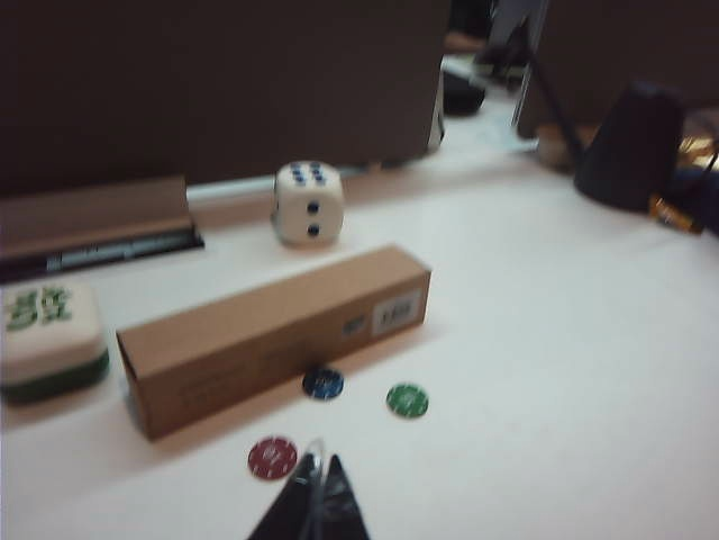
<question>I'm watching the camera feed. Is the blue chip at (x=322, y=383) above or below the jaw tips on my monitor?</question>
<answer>Above</answer>
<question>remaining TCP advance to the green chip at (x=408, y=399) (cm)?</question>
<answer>28.7 cm</answer>
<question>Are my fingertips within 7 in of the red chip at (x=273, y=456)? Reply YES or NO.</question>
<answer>NO</answer>
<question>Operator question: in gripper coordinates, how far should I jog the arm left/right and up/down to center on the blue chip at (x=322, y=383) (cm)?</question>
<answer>3.7 cm left, 24.1 cm down</answer>
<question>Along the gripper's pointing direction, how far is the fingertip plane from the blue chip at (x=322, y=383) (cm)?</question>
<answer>30.0 cm</answer>
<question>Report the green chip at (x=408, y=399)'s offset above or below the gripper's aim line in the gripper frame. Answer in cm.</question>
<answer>25.0 cm down</answer>
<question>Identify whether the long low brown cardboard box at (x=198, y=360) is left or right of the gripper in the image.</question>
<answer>Left</answer>
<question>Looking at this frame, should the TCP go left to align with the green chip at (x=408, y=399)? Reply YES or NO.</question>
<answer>NO</answer>
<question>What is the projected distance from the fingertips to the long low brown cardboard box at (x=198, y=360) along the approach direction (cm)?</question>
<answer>25.3 cm</answer>
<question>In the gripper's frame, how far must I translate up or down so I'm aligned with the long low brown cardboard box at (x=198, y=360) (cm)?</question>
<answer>17.7 cm down</answer>
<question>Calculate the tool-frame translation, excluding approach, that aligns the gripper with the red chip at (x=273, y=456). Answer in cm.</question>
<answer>6.9 cm left, 24.7 cm down</answer>
